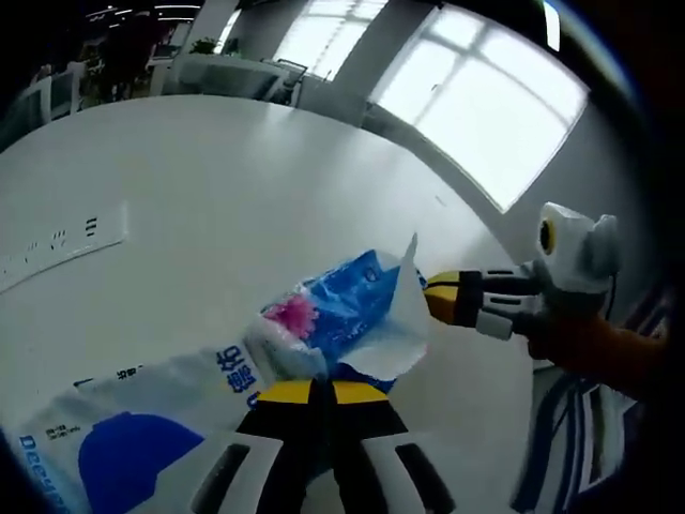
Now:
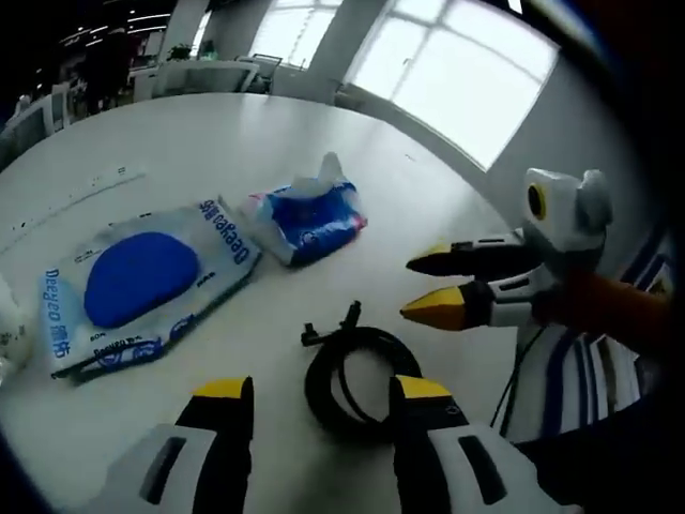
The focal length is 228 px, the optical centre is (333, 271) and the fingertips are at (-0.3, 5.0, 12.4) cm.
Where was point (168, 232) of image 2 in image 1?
[159, 412]
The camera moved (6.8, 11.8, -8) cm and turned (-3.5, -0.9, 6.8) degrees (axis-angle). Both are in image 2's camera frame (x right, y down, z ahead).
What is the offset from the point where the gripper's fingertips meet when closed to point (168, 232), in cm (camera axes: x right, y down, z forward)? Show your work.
In image 1: (159, 412)
Lens distortion: too large to triangulate
Estimated depth ≈ 17.3 cm
Right of the camera ≈ -15.7 cm
Down from the camera ≈ -3.7 cm
From the fingertips = (right, down, depth) − fingertips = (-15.7, -3.7, 17.3) − (-0.3, 5.0, 12.4) = (-15.4, -8.7, 4.9) cm
Would the fingertips close on that exact spot? no
